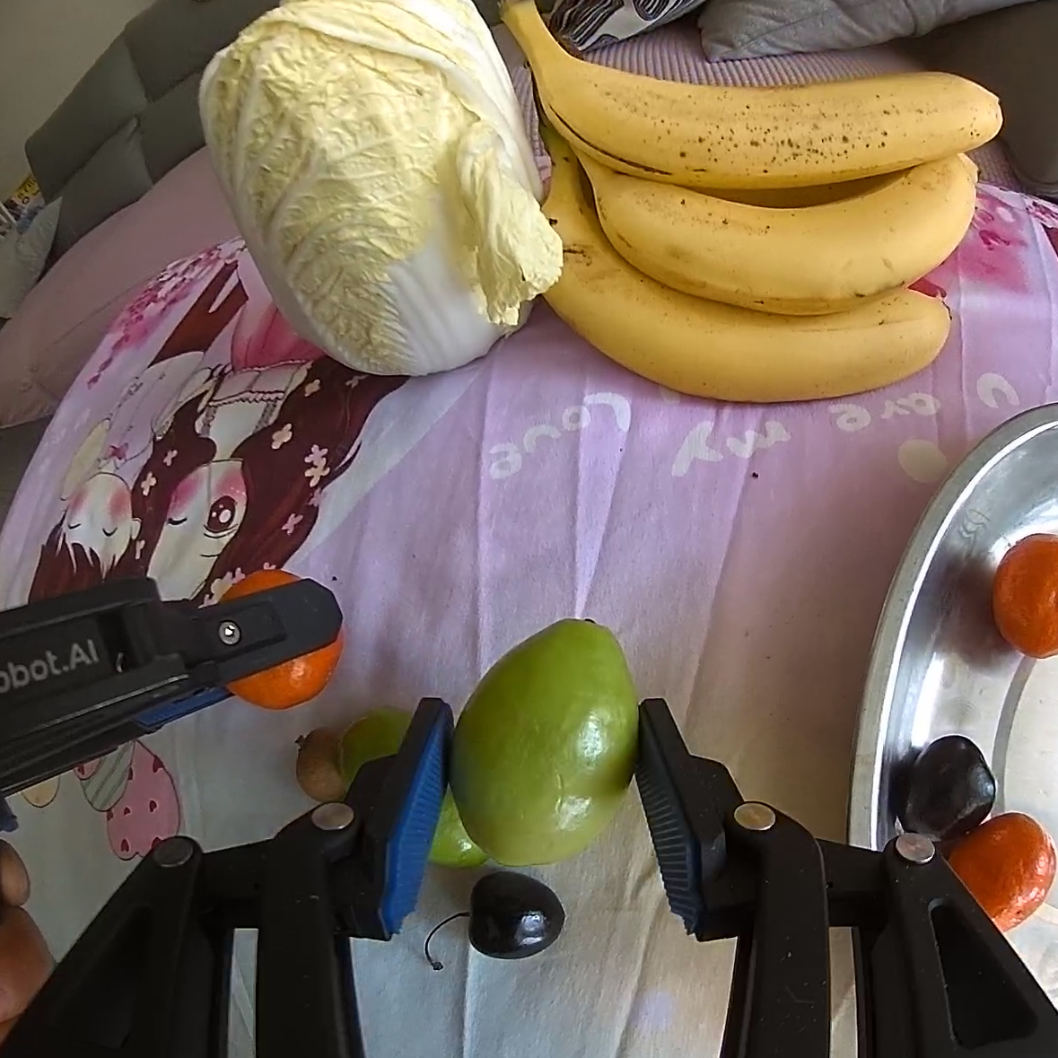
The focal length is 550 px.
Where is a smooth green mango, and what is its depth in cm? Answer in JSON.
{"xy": [544, 742], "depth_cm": 9.9}
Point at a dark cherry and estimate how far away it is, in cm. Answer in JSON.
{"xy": [516, 912], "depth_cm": 13.0}
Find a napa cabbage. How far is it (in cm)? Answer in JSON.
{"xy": [365, 213], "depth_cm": 12.4}
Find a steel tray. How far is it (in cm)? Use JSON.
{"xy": [899, 651], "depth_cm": 11.3}
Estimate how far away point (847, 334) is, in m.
0.16
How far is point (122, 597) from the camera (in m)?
0.07
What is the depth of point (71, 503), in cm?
27.8
